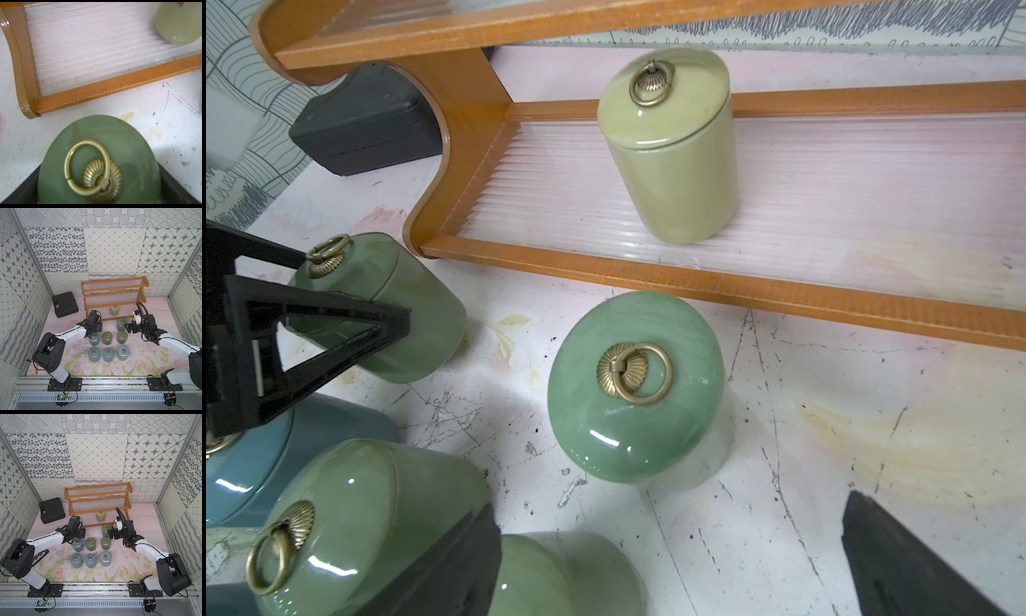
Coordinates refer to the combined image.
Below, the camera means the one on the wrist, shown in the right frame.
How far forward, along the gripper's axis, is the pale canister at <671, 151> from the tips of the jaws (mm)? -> Still 150 millimeters.
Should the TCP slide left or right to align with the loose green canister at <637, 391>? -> Left, as far as I can tell.
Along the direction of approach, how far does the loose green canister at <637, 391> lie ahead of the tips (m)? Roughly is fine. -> The loose green canister at <637, 391>: 0.05 meters.
